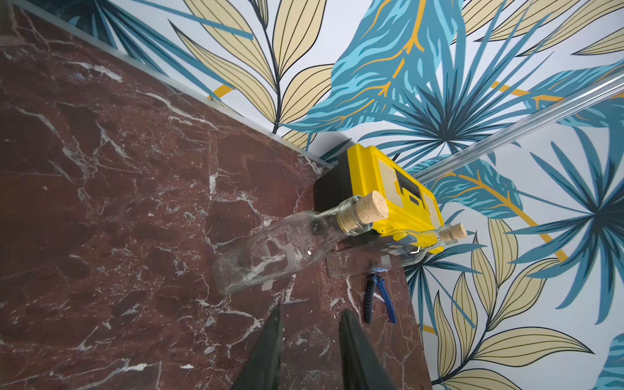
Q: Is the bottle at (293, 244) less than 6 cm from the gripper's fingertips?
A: no
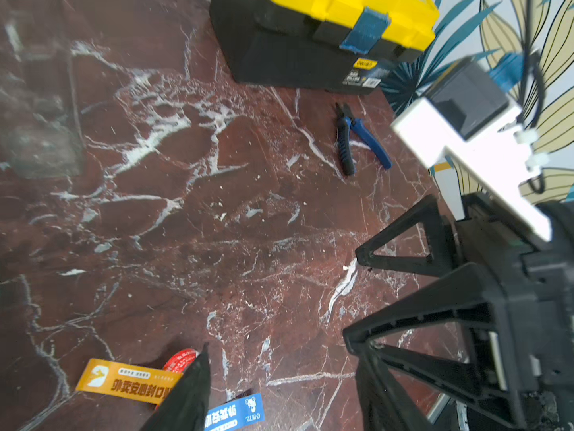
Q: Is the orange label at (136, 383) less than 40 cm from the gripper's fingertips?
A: yes
